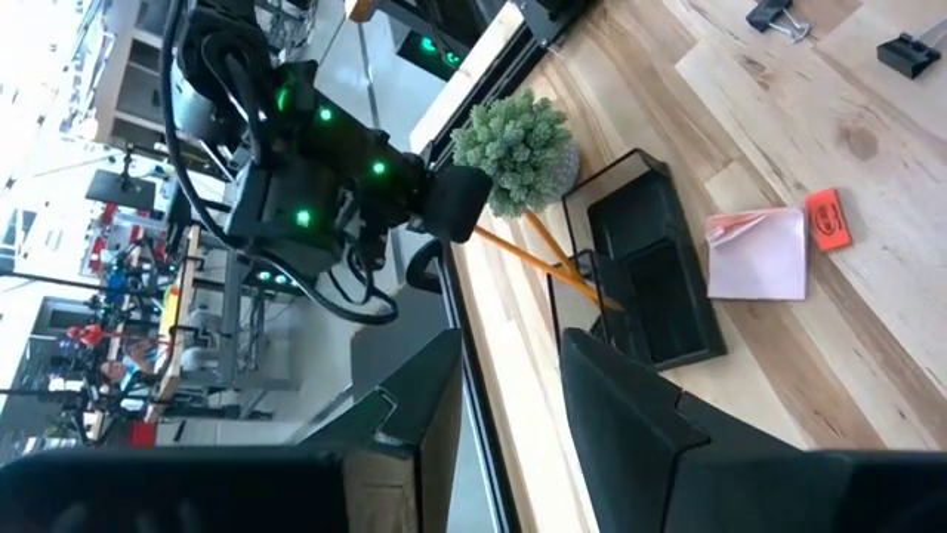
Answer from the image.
vertical TCP jog to the binder clip seen at (x=906, y=54) in wrist frame:
3.4 inches up.
camera depth of the binder clip seen at (x=906, y=54):
13.9 inches.
L/R offset from the fingertips to the binder clip seen at (x=906, y=54):
12.1 inches to the right.
